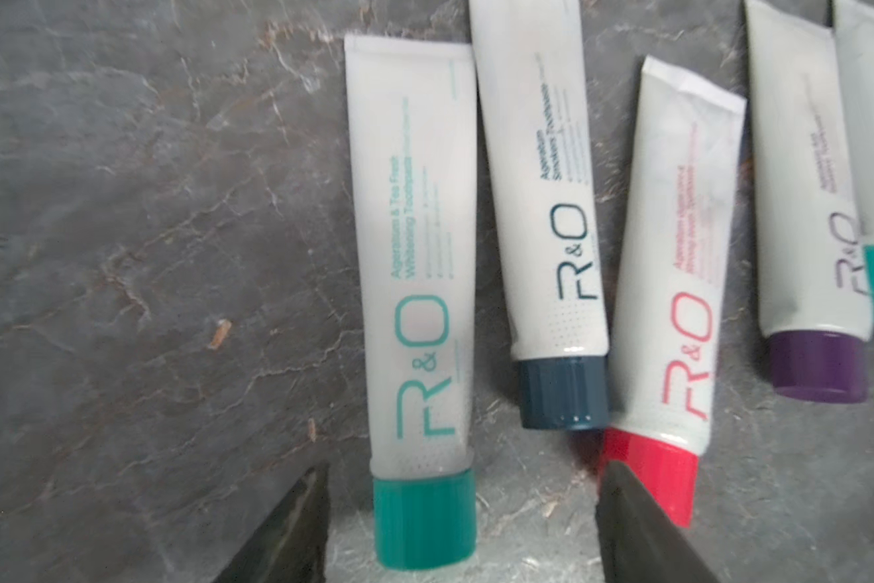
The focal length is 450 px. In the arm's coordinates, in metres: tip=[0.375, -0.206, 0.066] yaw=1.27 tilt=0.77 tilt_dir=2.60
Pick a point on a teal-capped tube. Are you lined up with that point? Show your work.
Teal-capped tube: pixel (417, 274)
Where the gripper would land if lowered straight down: (441, 483)
Error right in the picture ≈ -0.007 m
Error up in the picture ≈ 0.051 m
Picture right, in the arm's axes = (cos(yaw), sin(yaw)) = (cos(1.27), sin(1.27)) = (0.296, 0.955)
Picture up, in the arm's axes = (-sin(yaw), cos(yaw)) = (-0.955, 0.296)
Move = error right × picture right + error up × picture up = -0.007 × (0.296, 0.955) + 0.051 × (-0.955, 0.296) = (-0.051, 0.008) m
Target = tip + move = (0.375, -0.206) + (-0.051, 0.008) = (0.324, -0.198) m
Distance to move = √((-0.051)² + 0.008²) = 0.052 m
Lined up (within 0.02 m)? 0.052 ≥ 0.02, so no
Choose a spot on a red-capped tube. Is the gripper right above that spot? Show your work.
Red-capped tube: pixel (672, 287)
Where the gripper would land if lowered straight down: (441, 483)
Error right in the picture ≈ 0.077 m
Error up in the picture ≈ 0.050 m
Picture right, in the arm's axes = (cos(yaw), sin(yaw)) = (cos(1.27), sin(1.27)) = (0.296, 0.955)
Picture up, in the arm's axes = (-sin(yaw), cos(yaw)) = (-0.955, 0.296)
Move = error right × picture right + error up × picture up = 0.077 × (0.296, 0.955) + 0.050 × (-0.955, 0.296) = (-0.025, 0.088) m
Target = tip + move = (0.375, -0.206) + (-0.025, 0.088) = (0.350, -0.118) m
Distance to move = √((-0.025)² + 0.088²) = 0.091 m
Lined up (within 0.02 m)? 0.091 ≥ 0.02, so no
